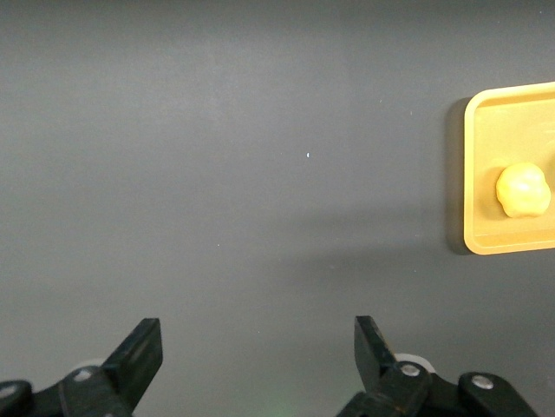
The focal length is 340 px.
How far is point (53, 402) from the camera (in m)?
0.10
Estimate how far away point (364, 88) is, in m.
0.53
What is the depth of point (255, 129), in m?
0.55
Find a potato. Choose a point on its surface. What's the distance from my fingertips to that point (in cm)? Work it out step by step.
Where the fingertips would meet: at (259, 339), depth ≈ 16.4 cm
Potato: at (523, 189), depth ≈ 51.0 cm
Ahead = object depth - fingertip depth = 51.0 - 16.4 = 34.6 cm
Right of the fingertips ≈ 38.2 cm
Down from the fingertips ≈ -9.6 cm
Distance = √(ahead² + right² + down²) = √(34.6² + 38.2² + (-9.6)²) = 52.4 cm
